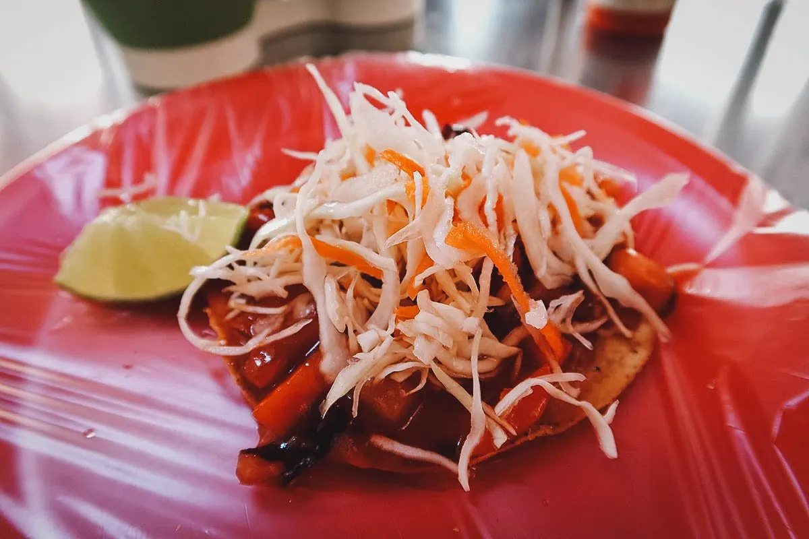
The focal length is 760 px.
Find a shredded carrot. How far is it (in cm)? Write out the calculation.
Pixel: (509, 275)
Opposite edges: (460, 222), (562, 350)
Apparent span = √((562 - 460)² + (350 - 222)²) = 164 px
Physical span ≈ 3.0 cm
Depth = focal length × physical span / apparent span = 760 × 3.0 / 164 = 13.9 cm
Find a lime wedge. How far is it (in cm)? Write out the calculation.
Pixel: (148, 248)
Opposite edges: (54, 279), (247, 214)
Apparent span = √((247 - 54)² + (279 - 214)²) = 204 px
Physical span ≈ 4.6 cm
Depth = focal length × physical span / apparent span = 760 × 4.6 / 204 = 17.1 cm
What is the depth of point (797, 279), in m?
0.16
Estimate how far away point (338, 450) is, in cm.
14.2
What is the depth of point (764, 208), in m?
0.17
